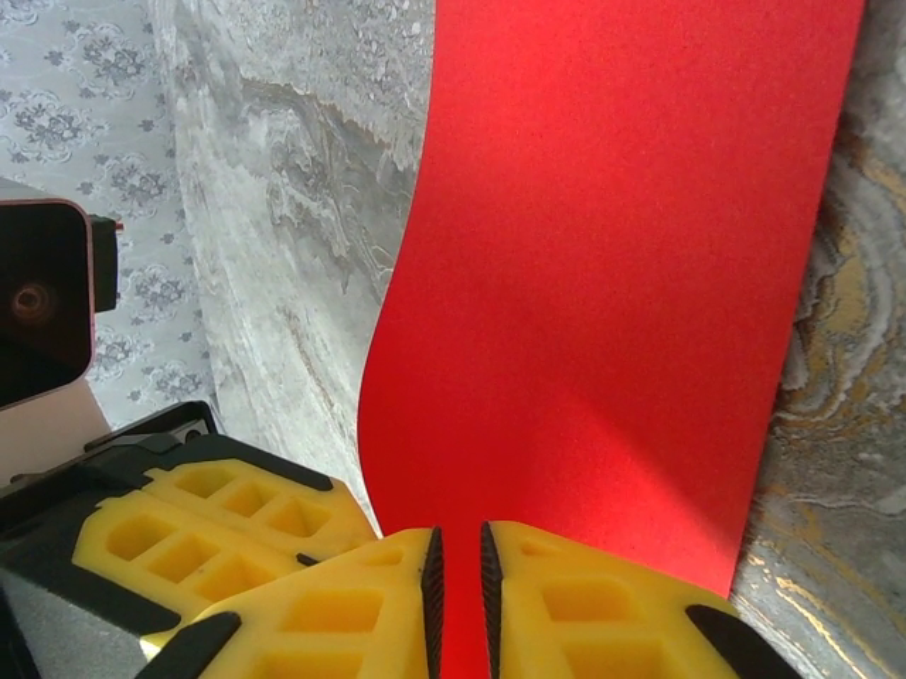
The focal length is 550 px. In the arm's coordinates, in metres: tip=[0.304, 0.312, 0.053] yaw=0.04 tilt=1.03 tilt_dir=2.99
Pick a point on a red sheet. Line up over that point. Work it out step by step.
Red sheet: at (581, 345)
Where the gripper would land: (611, 487)
Error right in the picture ≈ -0.010 m
Error up in the picture ≈ 0.027 m
Picture right, in the arm's axes = (cos(yaw), sin(yaw)) = (cos(0.04), sin(0.04)) = (0.999, 0.040)
Picture up, in the arm's axes = (-sin(yaw), cos(yaw)) = (-0.040, 0.999)
Move = error right × picture right + error up × picture up = -0.010 × (0.999, 0.040) + 0.027 × (-0.040, 0.999) = (-0.011, 0.027) m
New position = tip + move = (0.304, 0.312) + (-0.011, 0.027) = (0.293, 0.339) m
Length of the move = √((-0.011)² + 0.027²) = 0.029 m
Lined up before the move (within 0.02 m)? 0.029 ≥ 0.02, so no
